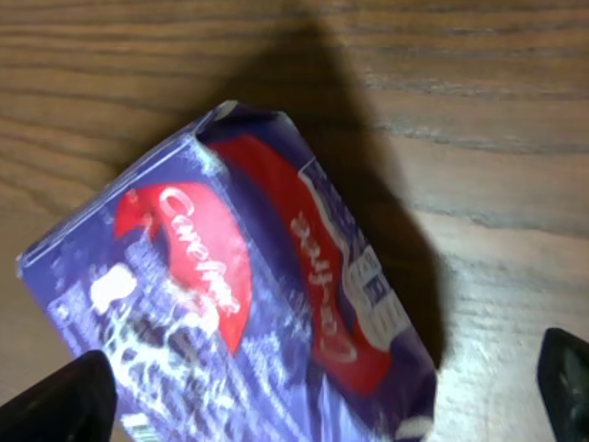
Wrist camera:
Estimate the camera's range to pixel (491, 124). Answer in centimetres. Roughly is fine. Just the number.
14

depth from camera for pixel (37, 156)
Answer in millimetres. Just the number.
235

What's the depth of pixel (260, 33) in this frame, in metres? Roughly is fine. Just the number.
0.16

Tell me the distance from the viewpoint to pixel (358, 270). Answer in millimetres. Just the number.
152

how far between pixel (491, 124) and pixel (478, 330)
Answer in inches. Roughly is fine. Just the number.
3

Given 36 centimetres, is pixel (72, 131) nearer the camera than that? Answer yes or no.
Yes

